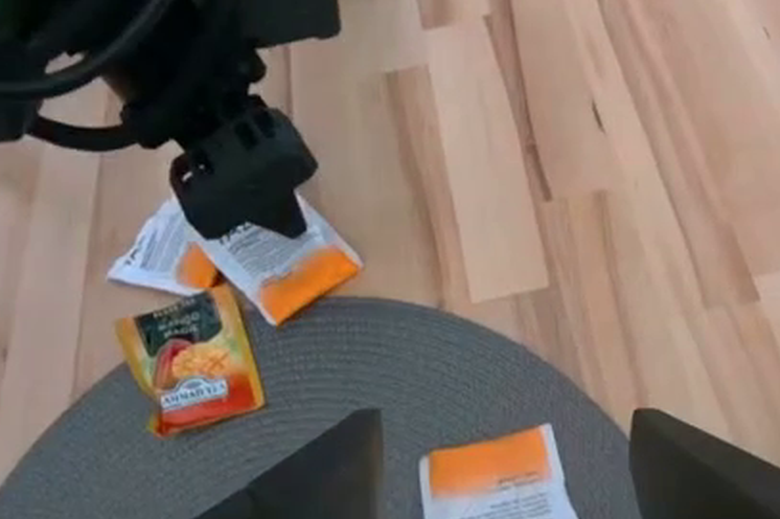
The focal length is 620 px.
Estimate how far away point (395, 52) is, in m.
0.41
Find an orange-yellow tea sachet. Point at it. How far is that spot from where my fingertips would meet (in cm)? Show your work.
Where the fingertips would meet: pixel (514, 435), depth ≈ 10.9 cm
Orange-yellow tea sachet: pixel (184, 343), depth ≈ 33.3 cm
Ahead = object depth - fingertip depth = 33.3 - 10.9 = 22.4 cm
Right of the fingertips ≈ -15.6 cm
Down from the fingertips ≈ -1.1 cm
Total distance = sqrt(ahead^2 + right^2 + down^2) = sqrt(22.4^2 + (-15.6)^2 + (-1.1)^2) = 27.3 cm
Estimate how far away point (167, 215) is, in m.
0.38
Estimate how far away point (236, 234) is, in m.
0.35
